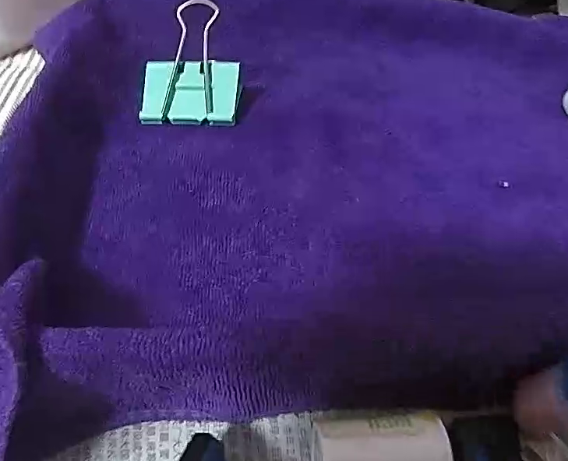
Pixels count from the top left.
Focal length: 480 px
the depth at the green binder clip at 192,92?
Depth: 7.7 inches.

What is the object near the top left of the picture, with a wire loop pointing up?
a green binder clip

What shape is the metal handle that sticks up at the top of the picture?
It is a narrow loop that is rounded at the top and spreads wider toward the bottom.

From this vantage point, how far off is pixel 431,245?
6.5 inches, roughly.

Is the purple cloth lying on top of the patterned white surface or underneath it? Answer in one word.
On

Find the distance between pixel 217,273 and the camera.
Estimated at 6.0 inches.

